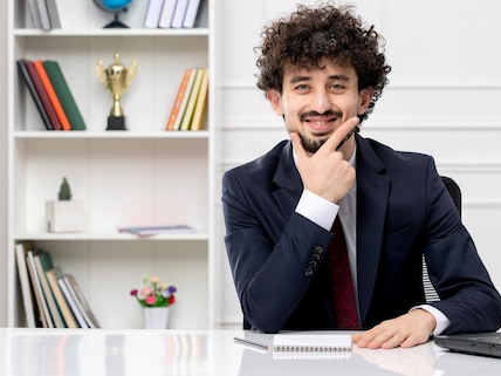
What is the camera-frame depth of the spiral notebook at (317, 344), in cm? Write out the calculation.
Edge pixels: (272, 343), (352, 343)
Actual span across the view ~ 12.4 cm
Span in the image = 352 - 272 = 80 px
Focal length ~ 1020 px
Distance = focal length * actual span / span in the image = 1020 * 12.4 / 80 = 158.1 cm
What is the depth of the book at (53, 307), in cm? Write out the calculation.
Edge pixels: (40, 251), (57, 327)
Actual span across the view ~ 29.1 cm
Span in the image = sqrt((57 - 40)**2 + (327 - 251)**2) = 78 px
Distance = focal length * actual span / span in the image = 1020 * 29.1 / 78 = 380.5 cm
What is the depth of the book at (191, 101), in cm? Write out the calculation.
Edge pixels: (200, 68), (183, 130)
Actual span across the view ~ 24.2 cm
Span in the image = sqrt((200 - 183)**2 + (130 - 68)**2) = 64 px
Distance = focal length * actual span / span in the image = 1020 * 24.2 / 64 = 385.7 cm
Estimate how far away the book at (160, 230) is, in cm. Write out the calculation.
Edge pixels: (118, 232), (194, 229)
Actual span across the view ~ 28.9 cm
Span in the image = sqrt((194 - 118)**2 + (232 - 229)**2) = 76 px
Distance = focal length * actual span / span in the image = 1020 * 28.9 / 76 = 387.9 cm
